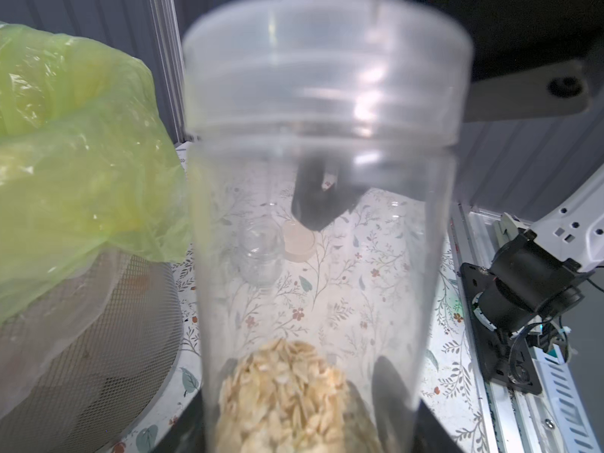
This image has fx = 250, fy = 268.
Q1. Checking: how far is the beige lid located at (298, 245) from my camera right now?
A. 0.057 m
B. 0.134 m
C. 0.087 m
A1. A

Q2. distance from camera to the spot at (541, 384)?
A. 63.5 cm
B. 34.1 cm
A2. B

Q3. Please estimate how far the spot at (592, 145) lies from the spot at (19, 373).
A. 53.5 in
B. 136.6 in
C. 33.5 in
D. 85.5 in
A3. C

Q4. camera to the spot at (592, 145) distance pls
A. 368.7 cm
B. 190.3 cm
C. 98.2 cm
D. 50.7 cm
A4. D

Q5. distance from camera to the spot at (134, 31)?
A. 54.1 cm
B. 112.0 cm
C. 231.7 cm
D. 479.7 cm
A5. A

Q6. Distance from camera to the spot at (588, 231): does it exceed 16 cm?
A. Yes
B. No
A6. A

